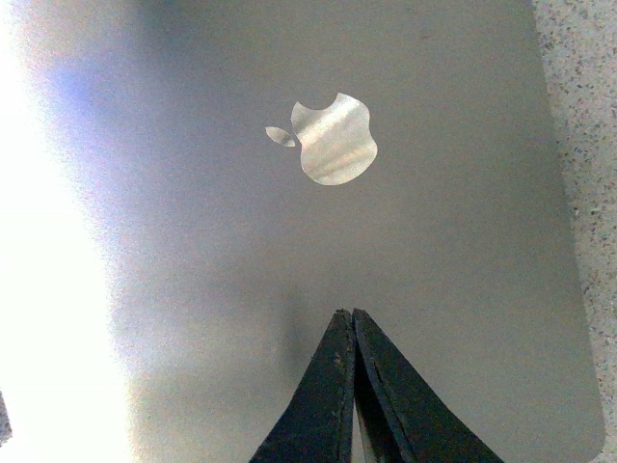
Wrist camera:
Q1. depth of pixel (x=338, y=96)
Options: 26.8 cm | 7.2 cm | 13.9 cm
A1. 13.9 cm

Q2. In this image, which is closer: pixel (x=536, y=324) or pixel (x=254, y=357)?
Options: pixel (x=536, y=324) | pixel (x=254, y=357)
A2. pixel (x=254, y=357)

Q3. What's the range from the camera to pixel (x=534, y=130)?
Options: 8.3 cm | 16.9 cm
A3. 16.9 cm

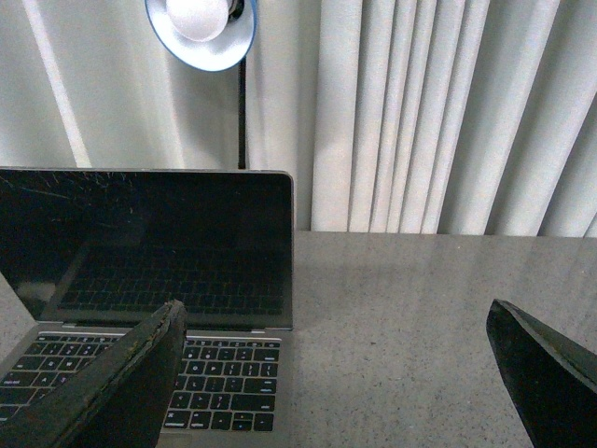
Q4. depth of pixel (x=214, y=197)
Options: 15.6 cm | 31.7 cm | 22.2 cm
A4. 31.7 cm

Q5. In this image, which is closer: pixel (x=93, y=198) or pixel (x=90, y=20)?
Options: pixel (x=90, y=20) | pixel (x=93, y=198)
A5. pixel (x=93, y=198)

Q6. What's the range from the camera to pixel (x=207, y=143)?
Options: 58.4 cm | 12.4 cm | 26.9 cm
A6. 58.4 cm

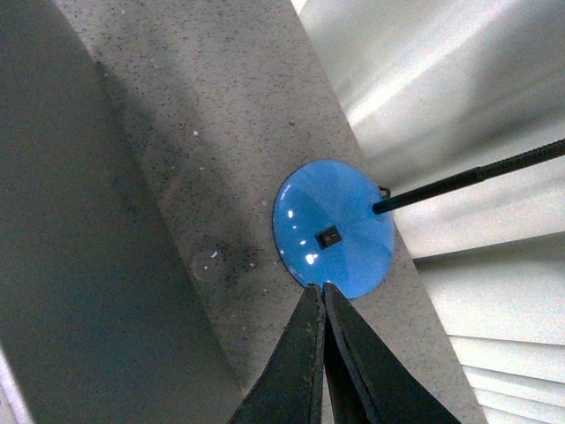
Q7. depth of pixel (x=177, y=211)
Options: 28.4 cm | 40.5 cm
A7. 28.4 cm

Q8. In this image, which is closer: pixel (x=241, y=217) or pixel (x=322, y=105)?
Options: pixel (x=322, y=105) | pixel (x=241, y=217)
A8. pixel (x=241, y=217)

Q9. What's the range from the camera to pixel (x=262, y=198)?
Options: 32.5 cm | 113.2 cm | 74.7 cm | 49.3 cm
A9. 32.5 cm

